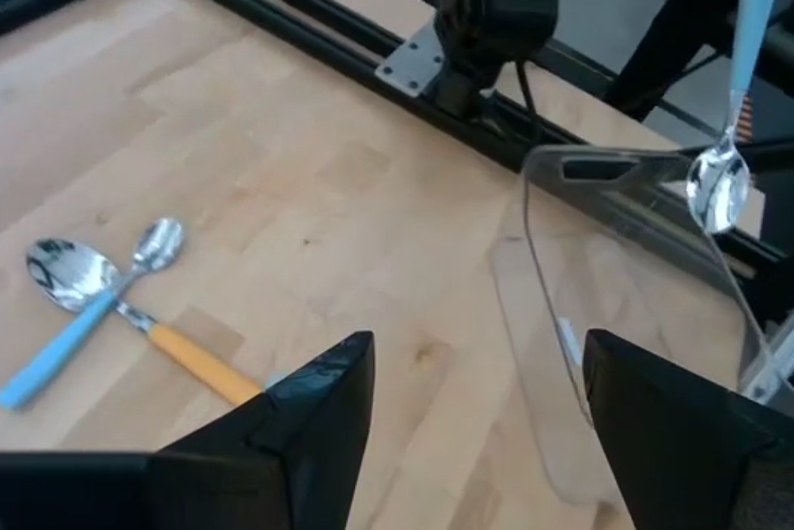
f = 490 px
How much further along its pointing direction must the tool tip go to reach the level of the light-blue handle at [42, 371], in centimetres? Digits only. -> 16.2
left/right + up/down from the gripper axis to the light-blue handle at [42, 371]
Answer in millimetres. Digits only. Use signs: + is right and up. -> -252, -104
